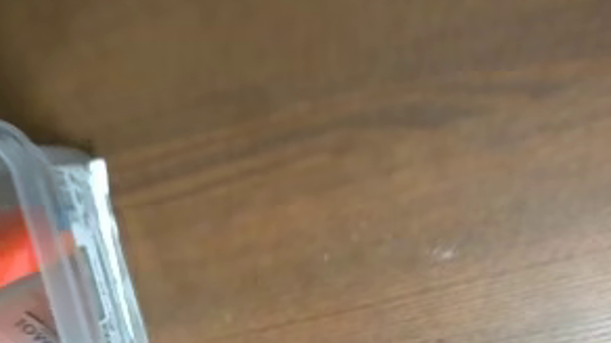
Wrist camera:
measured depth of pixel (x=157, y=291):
12.9 inches.
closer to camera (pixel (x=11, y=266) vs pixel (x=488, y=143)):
Pixel (x=11, y=266).
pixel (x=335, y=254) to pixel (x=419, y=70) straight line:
3.7 inches.
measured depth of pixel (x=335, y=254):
12.7 inches.
